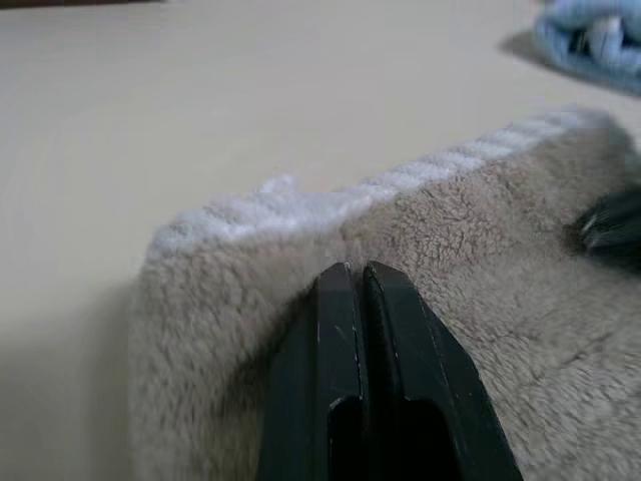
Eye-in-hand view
When the beige terry towel at (472, 251) and pixel (557, 152) are compared by camera distance, the farther is pixel (557, 152).
The distance between the lens and pixel (591, 171) is 13.4 cm.
Of pixel (342, 341) and pixel (271, 147), nearest the camera position is pixel (342, 341).
The beige terry towel at (472, 251) and pixel (591, 171) sit about 6.2 cm from each other.
